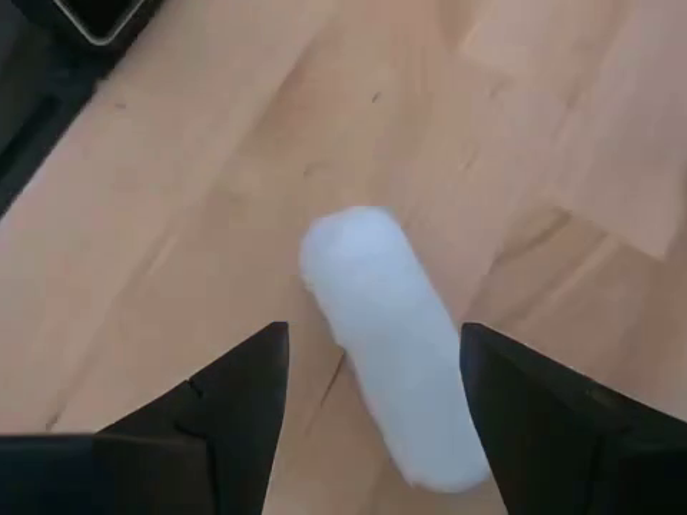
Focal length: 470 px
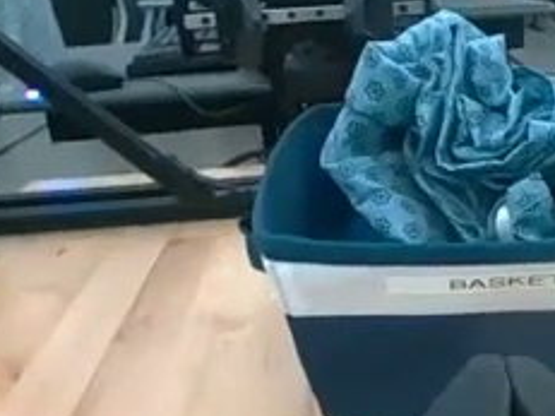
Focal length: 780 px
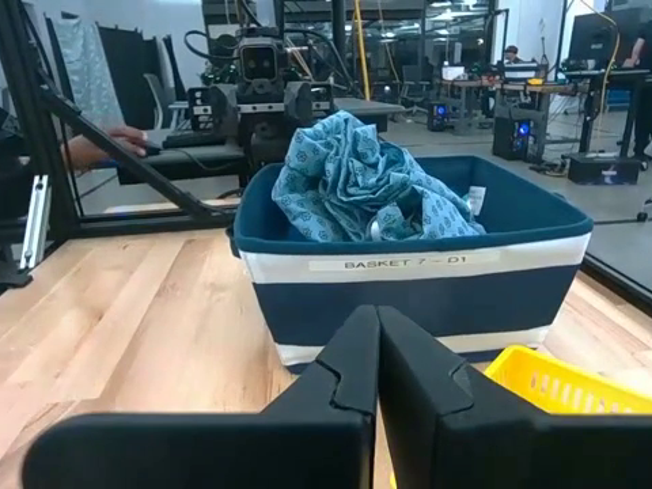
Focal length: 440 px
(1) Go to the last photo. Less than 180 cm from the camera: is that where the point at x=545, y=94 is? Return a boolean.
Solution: False
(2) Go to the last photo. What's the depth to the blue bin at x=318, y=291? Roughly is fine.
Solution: The distance from the camera to the blue bin at x=318, y=291 is 33 cm.
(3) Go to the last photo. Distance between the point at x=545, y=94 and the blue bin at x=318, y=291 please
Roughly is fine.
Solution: Going straight from the point at x=545, y=94 to the blue bin at x=318, y=291 covers 468 cm.
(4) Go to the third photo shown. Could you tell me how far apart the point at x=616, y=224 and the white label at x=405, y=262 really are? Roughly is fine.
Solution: The 3D distance between the point at x=616, y=224 and the white label at x=405, y=262 comes to 331 cm.
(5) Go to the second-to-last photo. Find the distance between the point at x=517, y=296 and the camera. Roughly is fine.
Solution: From where the picture was taken, the point at x=517, y=296 is about 31 cm away.
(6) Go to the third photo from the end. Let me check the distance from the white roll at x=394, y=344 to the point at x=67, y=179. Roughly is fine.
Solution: A string stretched from the white roll at x=394, y=344 to the point at x=67, y=179 would measure 12 cm.
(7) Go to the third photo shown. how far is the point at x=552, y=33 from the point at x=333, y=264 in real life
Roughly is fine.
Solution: Taking depth into account, the point at x=333, y=264 and the point at x=552, y=33 are 546 cm apart.
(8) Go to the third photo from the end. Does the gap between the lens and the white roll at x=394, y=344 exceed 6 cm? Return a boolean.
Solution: True
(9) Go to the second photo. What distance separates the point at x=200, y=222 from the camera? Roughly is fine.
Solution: The camera sees the point at x=200, y=222 at a depth of 77 cm.
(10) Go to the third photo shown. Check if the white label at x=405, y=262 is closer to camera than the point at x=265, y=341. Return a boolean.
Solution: True
